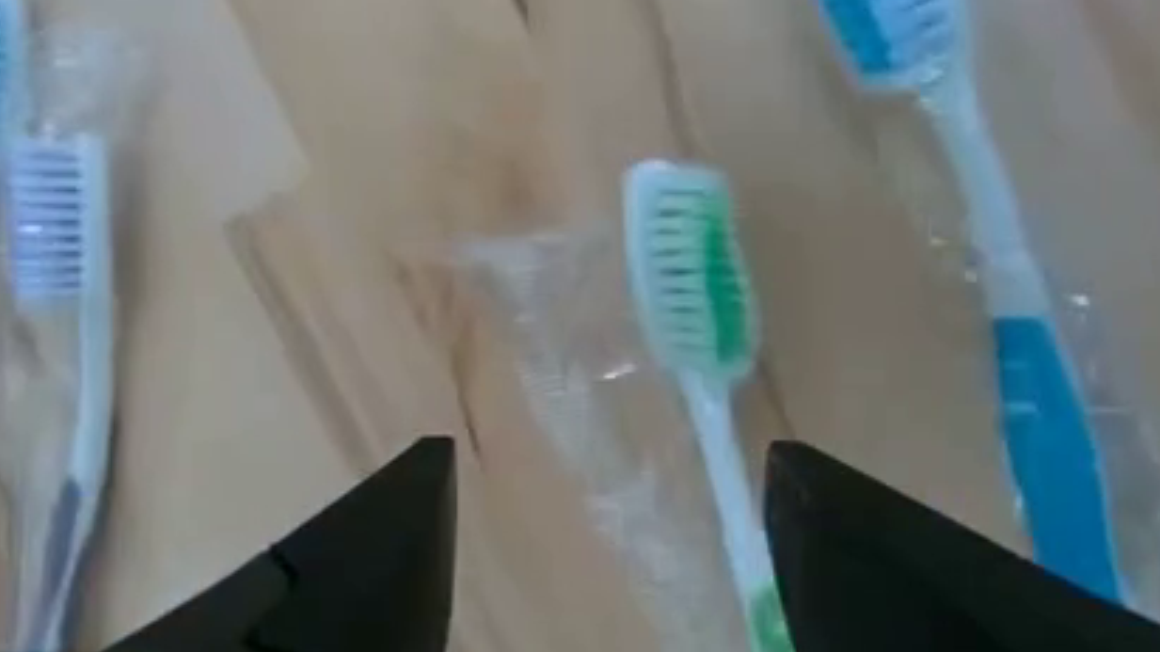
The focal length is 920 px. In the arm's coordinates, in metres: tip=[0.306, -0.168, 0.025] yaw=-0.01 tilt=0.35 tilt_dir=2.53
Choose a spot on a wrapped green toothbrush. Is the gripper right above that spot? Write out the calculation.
Wrapped green toothbrush: at (695, 345)
Spot straight below the gripper: (659, 401)
Gap right in the picture ≈ 0.006 m
Gap up in the picture ≈ 0.010 m
Picture right, in the arm's axes = (cos(yaw), sin(yaw)) = (cos(-0.01), sin(-0.01)) = (1.000, -0.010)
Picture up, in the arm's axes = (-sin(yaw), cos(yaw)) = (0.010, 1.000)
Move = gap right × picture right + gap up × picture up = 0.006 × (1.000, -0.010) + 0.010 × (0.010, 1.000) = (0.006, 0.010) m
New position = tip + move = (0.306, -0.168) + (0.006, 0.010) = (0.312, -0.158) m
Length of the move = √(0.006² + 0.010²) = 0.012 m
Lined up (within 0.02 m)? 0.012 < 0.02, so yes
